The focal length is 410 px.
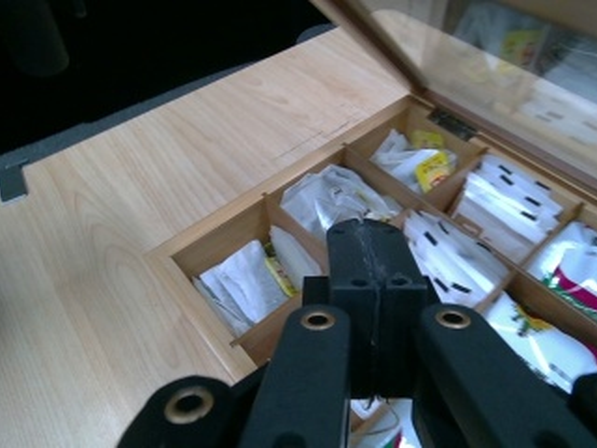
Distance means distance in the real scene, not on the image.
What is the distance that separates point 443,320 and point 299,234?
177mm

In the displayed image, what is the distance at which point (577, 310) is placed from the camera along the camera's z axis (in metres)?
0.196

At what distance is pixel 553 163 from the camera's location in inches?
9.74

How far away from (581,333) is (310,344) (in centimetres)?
19.7

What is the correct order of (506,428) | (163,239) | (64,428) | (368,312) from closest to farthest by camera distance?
(506,428) < (368,312) < (64,428) < (163,239)

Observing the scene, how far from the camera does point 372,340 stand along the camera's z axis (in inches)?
3.11

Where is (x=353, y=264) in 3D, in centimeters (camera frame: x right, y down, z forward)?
(1.2, 0.9, 8.8)

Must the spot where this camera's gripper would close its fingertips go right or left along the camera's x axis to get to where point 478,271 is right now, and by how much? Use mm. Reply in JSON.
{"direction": "right", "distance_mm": 80}

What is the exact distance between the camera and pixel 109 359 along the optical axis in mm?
279

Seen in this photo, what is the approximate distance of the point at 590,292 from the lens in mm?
208

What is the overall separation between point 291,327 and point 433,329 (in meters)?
0.024

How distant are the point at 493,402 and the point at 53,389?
0.975 ft

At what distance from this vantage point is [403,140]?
0.299 meters

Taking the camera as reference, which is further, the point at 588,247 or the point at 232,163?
the point at 232,163

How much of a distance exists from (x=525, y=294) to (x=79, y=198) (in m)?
0.362

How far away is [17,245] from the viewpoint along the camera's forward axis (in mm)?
347

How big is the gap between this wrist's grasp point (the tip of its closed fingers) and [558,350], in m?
0.146

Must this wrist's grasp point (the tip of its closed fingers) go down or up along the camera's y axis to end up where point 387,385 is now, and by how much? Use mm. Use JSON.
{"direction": "down", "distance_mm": 26}

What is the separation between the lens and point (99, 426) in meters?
0.253

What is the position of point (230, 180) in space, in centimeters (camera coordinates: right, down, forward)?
(-6.1, -4.0, 37.4)

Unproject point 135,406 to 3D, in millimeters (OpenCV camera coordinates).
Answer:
(-101, 113, 259)

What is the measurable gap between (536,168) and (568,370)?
13.0cm

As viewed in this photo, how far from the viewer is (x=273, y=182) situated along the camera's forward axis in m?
0.265

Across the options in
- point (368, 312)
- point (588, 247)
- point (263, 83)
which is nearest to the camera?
point (368, 312)

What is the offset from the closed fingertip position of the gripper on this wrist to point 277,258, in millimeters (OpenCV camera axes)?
(-31, 17, 162)

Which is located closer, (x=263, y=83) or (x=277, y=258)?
(x=277, y=258)

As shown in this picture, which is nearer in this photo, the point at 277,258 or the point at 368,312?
the point at 368,312
